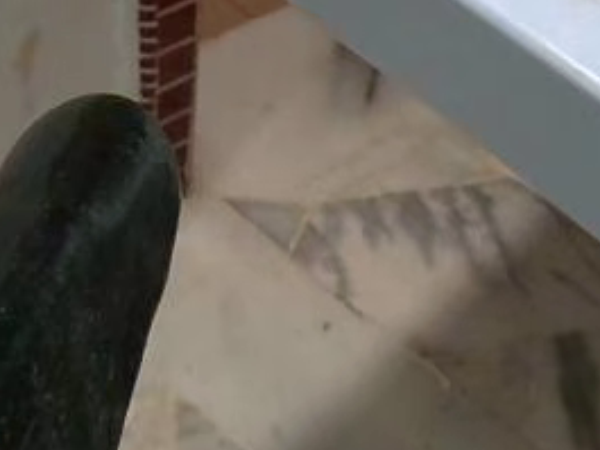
Depth estimate for the point at <515, 252>, please. Answer in cm. Leave out the unit.
108.3
How far do you reckon the point at <404, 252> is from the point at <311, 428>? Answer in cm. Leave out the unit.
23.9
Measure how far the point at <515, 252> and the point at <284, 188> are from each other. Answer in cm. Leave out the unit.
28.4
need distance the point at <53, 143> to the point at <442, 408>
Answer in cm. Leave out the unit.
90.4
From this vantage point, how far off is the point at <53, 143>? Answer in cm. Leave out the unit.
8.9
quick check: the point at <311, 428> or the point at <284, 188> closer to cam?
point at <311, 428>
how far away is the point at <404, 252> from the camera in this shot
Answer in cm. Leave out the unit.
106.4
I'd like the distance from the camera to the point at <399, 331>. Answer in cm. Leave out the unit.
100.2
